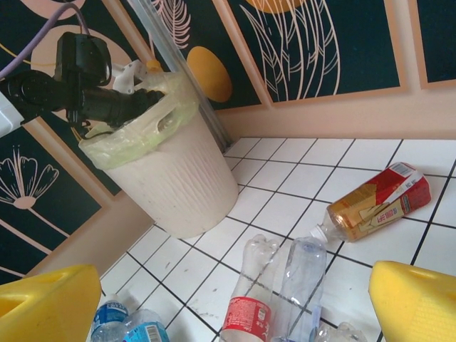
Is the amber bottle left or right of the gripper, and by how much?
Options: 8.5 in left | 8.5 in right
8.5 in right

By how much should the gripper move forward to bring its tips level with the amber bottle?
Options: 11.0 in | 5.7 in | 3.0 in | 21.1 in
11.0 in

